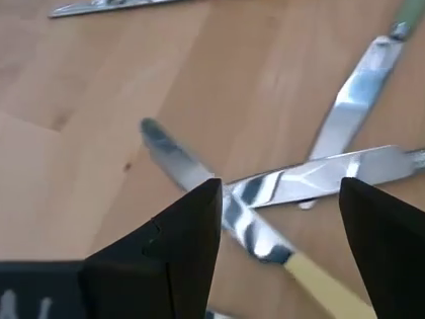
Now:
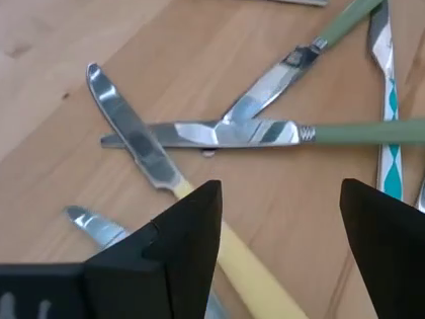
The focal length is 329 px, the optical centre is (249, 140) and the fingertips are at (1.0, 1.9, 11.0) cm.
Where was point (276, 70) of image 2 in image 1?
[356, 77]
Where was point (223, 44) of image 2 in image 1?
[283, 57]
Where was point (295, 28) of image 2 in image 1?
[363, 15]
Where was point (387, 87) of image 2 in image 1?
out of view
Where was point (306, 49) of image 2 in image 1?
[386, 39]
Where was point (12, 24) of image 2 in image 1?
[44, 88]
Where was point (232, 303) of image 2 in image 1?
out of view
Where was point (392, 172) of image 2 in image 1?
out of view
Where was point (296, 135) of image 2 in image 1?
[406, 163]
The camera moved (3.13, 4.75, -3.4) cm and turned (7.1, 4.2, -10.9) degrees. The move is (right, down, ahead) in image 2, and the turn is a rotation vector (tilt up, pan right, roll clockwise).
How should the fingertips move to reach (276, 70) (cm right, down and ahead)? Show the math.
Match in image 1: (356, 77)
Lens distortion: small
Corrected for the turn = (356, 77) rotated by (-7.1, -4.2, 10.9) degrees = (335, 137)
Shift in y = 137 - 70 = 67 px
Pixels from centre = 137 - 140 = -3 px
Depth = (focal length * move down - pixels from centre * move ahead) / shift = (329 * 4.75 - (-3) * (-3.4)) / 67 = (1562.75 - 10.2) / 67 = 1552.55 / 67 = 23.2 cm
Right of the camera = (x - centre x) * depth / focal length = (276 - 249) * 23.2 / 329 = 1.9 cm
Down from the camera = (y - centre y) * depth / focal length = (70 - 140) * 23.2 / 329 = -4.9 cm
Offset = (right, down, depth) - fingertips = (1.9, -4.9, 23.2) - (1.0, 1.9, 11.0) = (0.9, -6.8, 12.2) cm
If I closed now, would that point be between the fingertips? no
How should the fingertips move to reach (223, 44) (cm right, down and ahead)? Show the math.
Match in image 1: (283, 57)
Lens distortion: small
Corrected for the turn = (283, 57) rotated by (-7.1, -4.2, 10.9) degrees = (269, 105)
Shift in y = 105 - 44 = 61 px
Pixels from centre = 105 - 140 = -35 px
Depth = (focal length * move down - pixels from centre * move ahead) / shift = (329 * 4.75 - (-35) * (-3.4)) / 61 = (1562.75 - 119) / 61 = 1443.75 / 61 = 23.7 cm
Right of the camera = (x - centre x) * depth / focal length = (223 - 249) * 23.7 / 329 = -1.9 cm
Down from the camera = (y - centre y) * depth / focal length = (44 - 140) * 23.7 / 329 = -6.9 cm
Offset = (right, down, depth) - fingertips = (-1.9, -6.9, 23.7) - (1.0, 1.9, 11.0) = (-2.9, -8.8, 12.7) cm
If I closed now, would that point be between the fingertips? no
